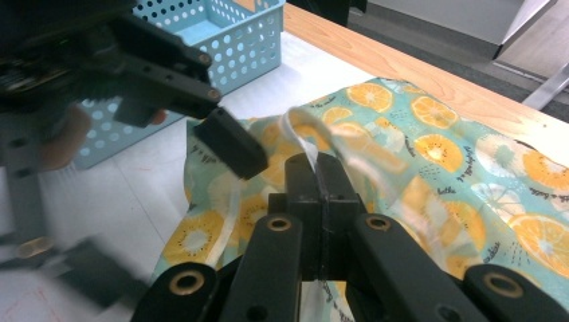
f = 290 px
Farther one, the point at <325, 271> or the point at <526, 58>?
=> point at <526, 58>
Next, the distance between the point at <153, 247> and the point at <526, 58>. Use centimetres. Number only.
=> 180.8
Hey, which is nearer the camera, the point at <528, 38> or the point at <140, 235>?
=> point at <140, 235>
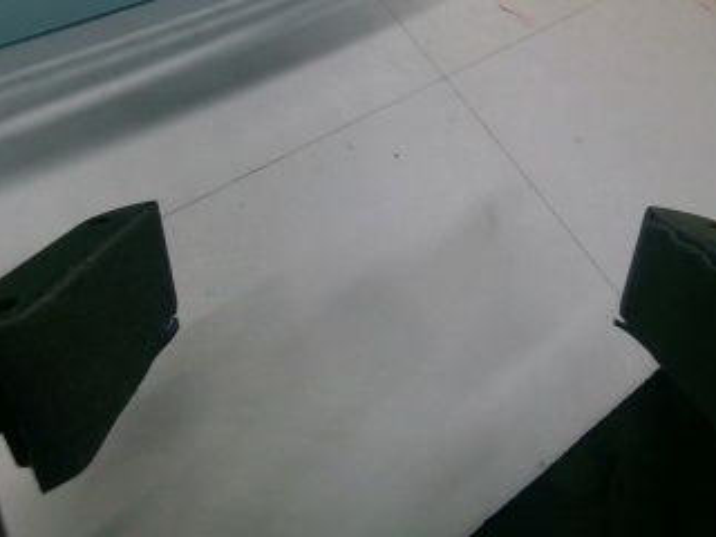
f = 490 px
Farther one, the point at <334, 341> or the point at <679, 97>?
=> point at <679, 97>
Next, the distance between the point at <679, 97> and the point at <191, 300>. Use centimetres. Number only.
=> 17.8
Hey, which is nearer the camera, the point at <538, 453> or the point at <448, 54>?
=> point at <538, 453>
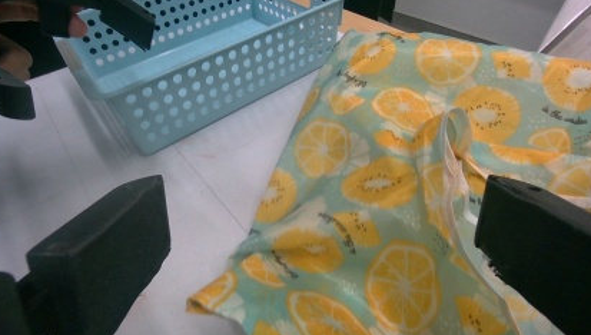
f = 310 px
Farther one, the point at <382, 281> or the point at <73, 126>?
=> point at <73, 126>
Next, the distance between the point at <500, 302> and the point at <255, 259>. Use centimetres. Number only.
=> 13.5
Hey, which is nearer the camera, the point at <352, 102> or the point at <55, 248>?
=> point at <55, 248>
